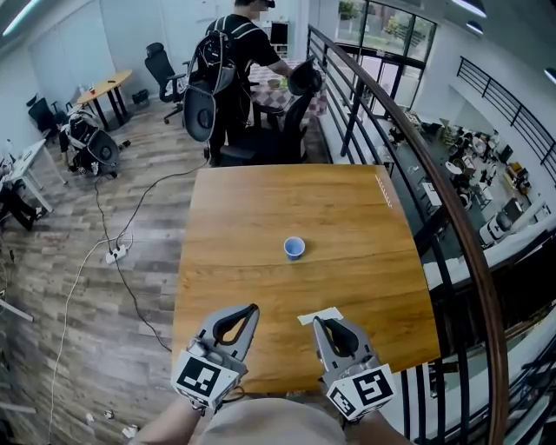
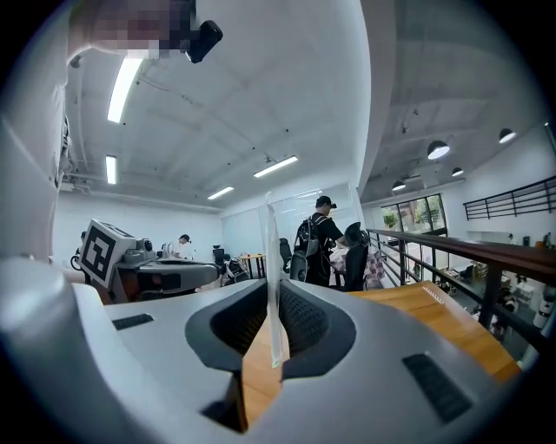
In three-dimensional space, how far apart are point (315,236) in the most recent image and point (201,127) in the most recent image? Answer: around 3.24 m
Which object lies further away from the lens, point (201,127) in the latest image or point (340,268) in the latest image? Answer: point (201,127) in the latest image
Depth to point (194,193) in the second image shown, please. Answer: around 4.84 m
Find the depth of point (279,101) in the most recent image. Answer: around 2.07 m
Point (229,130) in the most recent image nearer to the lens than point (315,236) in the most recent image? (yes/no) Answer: no
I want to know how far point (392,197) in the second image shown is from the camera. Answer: around 4.48 m
